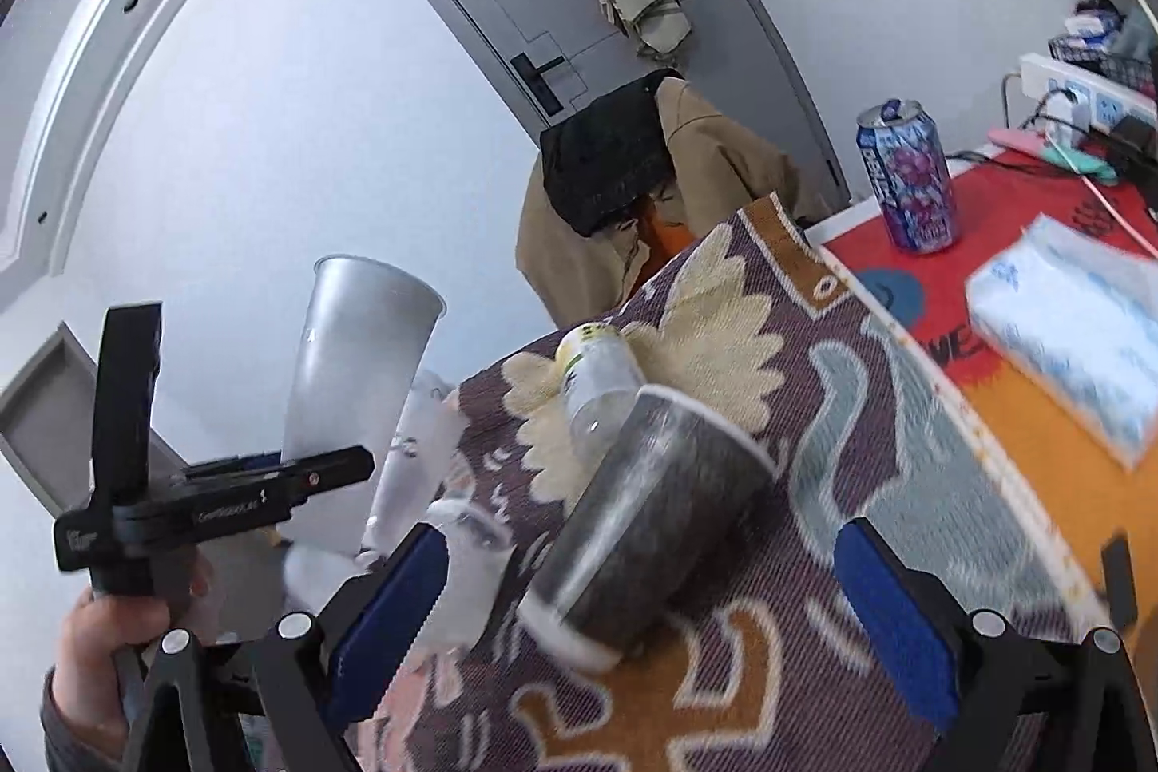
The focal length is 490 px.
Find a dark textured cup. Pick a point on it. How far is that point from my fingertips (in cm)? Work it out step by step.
Where the fingertips would meet: at (643, 517), depth ≈ 12.9 cm
Dark textured cup: at (680, 475), depth ≈ 21.9 cm
Ahead = object depth − fingertip depth = 21.9 − 12.9 = 9.0 cm
Right of the fingertips ≈ 1.8 cm
Down from the fingertips ≈ 0.6 cm
Total distance = √(ahead² + right² + down²) = √(9.0² + 1.8² + 0.6²) = 9.2 cm
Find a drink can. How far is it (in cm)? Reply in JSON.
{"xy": [898, 140], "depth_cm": 27.3}
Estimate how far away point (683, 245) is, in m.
0.851
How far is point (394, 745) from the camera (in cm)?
25.5
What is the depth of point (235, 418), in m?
1.821
